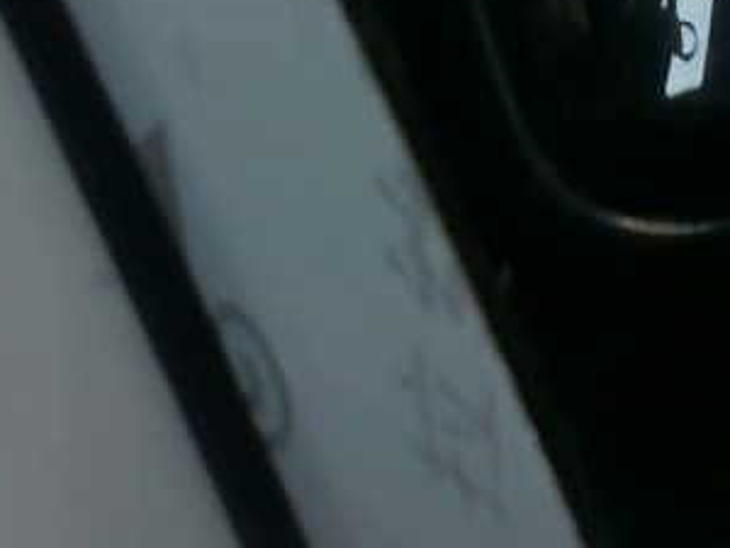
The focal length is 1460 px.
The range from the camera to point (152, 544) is 95 mm.
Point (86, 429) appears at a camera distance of 95 mm.
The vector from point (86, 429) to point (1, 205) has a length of 15 mm.
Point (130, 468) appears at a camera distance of 96 mm.
